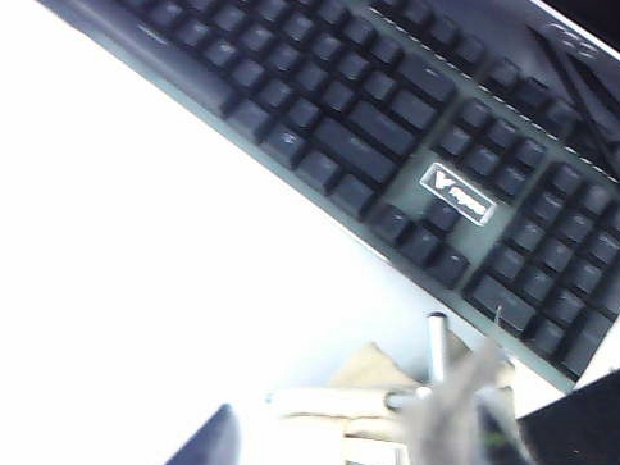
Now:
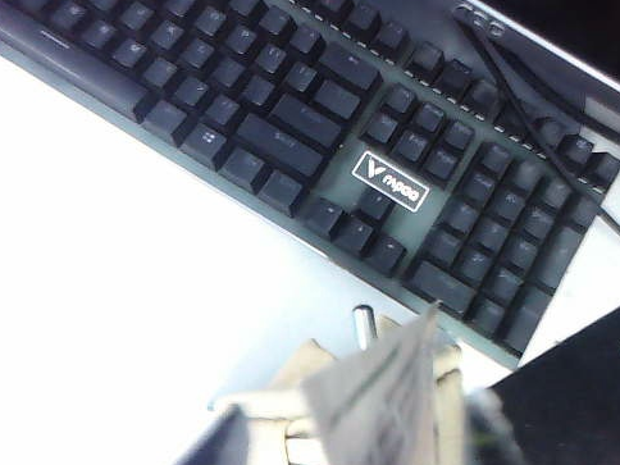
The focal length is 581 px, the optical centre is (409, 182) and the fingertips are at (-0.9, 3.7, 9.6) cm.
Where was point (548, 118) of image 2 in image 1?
out of view
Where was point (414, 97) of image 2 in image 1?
[488, 112]
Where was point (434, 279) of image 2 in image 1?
[496, 295]
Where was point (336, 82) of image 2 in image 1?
[412, 92]
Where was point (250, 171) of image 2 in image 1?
[324, 173]
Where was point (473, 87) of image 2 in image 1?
[548, 106]
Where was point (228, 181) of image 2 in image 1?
[303, 182]
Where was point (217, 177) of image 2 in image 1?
[293, 177]
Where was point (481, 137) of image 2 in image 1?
[551, 157]
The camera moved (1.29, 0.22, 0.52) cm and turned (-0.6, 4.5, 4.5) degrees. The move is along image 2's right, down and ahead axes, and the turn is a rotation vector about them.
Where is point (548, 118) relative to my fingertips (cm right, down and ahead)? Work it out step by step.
Same point in image 1: out of view, so can't triangulate
Depth ≈ 33.4 cm
Right of the camera = (x − centre x) × depth ÷ focal length = (548 − 409) × 33.4 ÷ 581 = 8.0 cm
Down from the camera = (y − centre y) × depth ÷ focal length = (118 − 182) × 33.4 ÷ 581 = -3.7 cm
Offset = (right, down, depth) − fingertips = (8.0, -3.7, 33.4) − (-0.9, 3.7, 9.6) = (8.9, -7.4, 23.8) cm
Would the fingertips close on that exact spot? no
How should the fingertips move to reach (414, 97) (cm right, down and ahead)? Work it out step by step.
Same point in image 1: (488, 112)
Lens distortion: small
With the camera's turn undone = (488, 112) rotated by (0.6, -4.5, -4.5) degrees = (436, 102)
Disparity in x = 436 − 414 = 22 px
Pixels from centre = 436 − 409 = 27 px
Depth = (focal length × move right − pixels from centre × move ahead) ÷ disparity = (581 × 1.29 − 27 × 0.52) ÷ 22 = (749.49 − 14.04) ÷ 22 = 735.45 ÷ 22 = 33.4 cm
Right of the camera = (x − centre x) × depth ÷ focal length = (414 − 409) × 33.4 ÷ 581 = 0.3 cm
Down from the camera = (y − centre y) × depth ÷ focal length = (97 − 182) × 33.4 ÷ 581 = -4.9 cm
Offset = (right, down, depth) − fingertips = (0.3, -4.9, 33.4) − (-0.9, 3.7, 9.6) = (1.2, -8.6, 23.8) cm
Would the fingertips close on that exact spot? no
